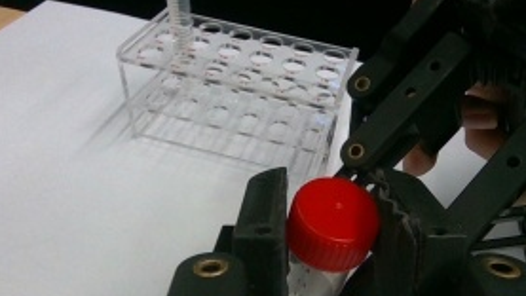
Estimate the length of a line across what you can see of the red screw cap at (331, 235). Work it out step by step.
Real size ~ 2.1 cm
Edge pixels: (326, 269), (341, 179)
Size in pixels = sqrt((341 - 326)**2 + (269 - 179)**2) = 91 px
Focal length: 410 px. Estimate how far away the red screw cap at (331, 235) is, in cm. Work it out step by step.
Distance from the camera = focal length * real size / size in pixels = 410 * 2.1 / 91 = 9.5 cm
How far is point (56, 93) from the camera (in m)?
0.351
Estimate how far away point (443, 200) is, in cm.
31.1
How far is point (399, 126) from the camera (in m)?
0.126
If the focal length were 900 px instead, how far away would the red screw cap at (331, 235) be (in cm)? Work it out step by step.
Distance from the camera = focal length * real size / size in pixels = 900 * 2.1 / 91 = 20.8 cm
